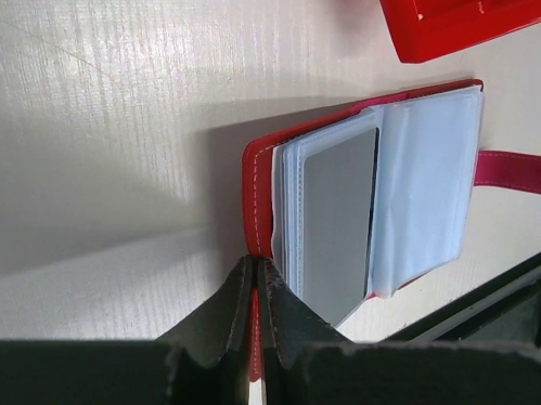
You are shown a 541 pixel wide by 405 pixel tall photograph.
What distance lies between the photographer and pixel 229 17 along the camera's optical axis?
13.8 centimetres

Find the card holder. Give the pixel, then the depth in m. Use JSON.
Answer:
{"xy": [376, 205], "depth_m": 0.190}

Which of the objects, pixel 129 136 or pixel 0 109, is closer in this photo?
pixel 0 109

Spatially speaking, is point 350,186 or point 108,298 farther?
point 350,186

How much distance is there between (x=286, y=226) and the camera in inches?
5.90

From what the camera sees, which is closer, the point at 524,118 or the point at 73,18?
the point at 73,18

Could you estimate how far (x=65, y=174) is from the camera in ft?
0.410

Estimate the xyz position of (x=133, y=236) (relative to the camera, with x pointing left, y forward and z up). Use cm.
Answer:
(4.6, 14.3, -1.2)

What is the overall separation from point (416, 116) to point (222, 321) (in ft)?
0.437

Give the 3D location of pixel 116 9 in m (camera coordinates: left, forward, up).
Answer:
(0.043, 0.119, 0.054)

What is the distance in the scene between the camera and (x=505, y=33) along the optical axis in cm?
13.7

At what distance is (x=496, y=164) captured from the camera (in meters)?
0.233

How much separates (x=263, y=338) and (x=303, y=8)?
11.9cm

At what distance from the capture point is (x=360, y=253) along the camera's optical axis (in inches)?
7.55

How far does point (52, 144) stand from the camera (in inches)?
4.75

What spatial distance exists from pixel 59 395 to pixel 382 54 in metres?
0.177

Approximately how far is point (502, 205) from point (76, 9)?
10.46 inches

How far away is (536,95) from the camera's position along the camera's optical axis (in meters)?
0.257
